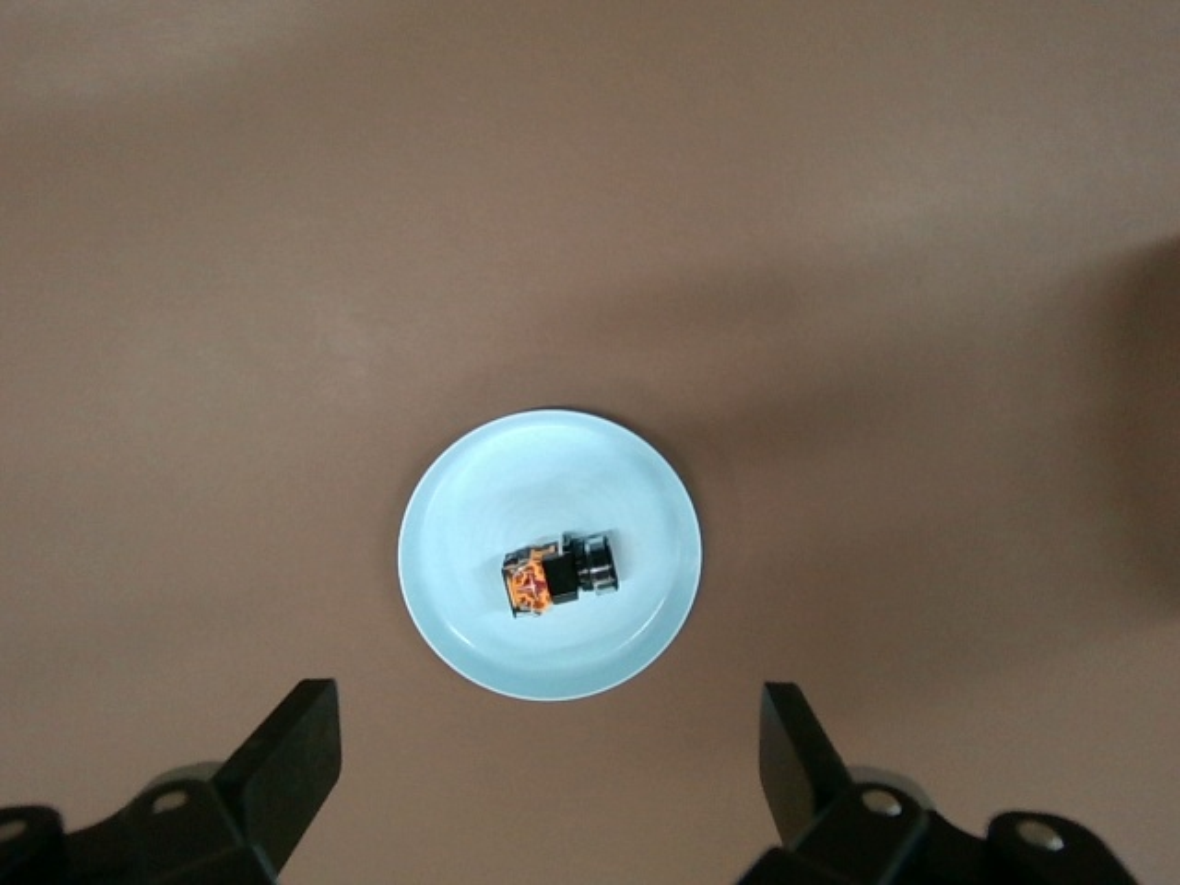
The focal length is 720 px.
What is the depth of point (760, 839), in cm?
49.8
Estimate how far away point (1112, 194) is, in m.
0.431
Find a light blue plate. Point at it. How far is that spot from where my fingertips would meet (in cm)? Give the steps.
Where the fingertips would meet: pixel (550, 720), depth ≈ 16.4 cm
Light blue plate: pixel (530, 478), depth ≈ 43.8 cm
Ahead = object depth - fingertip depth = 43.8 - 16.4 = 27.4 cm
Right of the fingertips ≈ -3.0 cm
Down from the fingertips ≈ -4.5 cm
Straight-line distance = √(ahead² + right² + down²) = √(27.4² + (-3.0)² + (-4.5)²) = 27.9 cm
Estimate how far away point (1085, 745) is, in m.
0.499
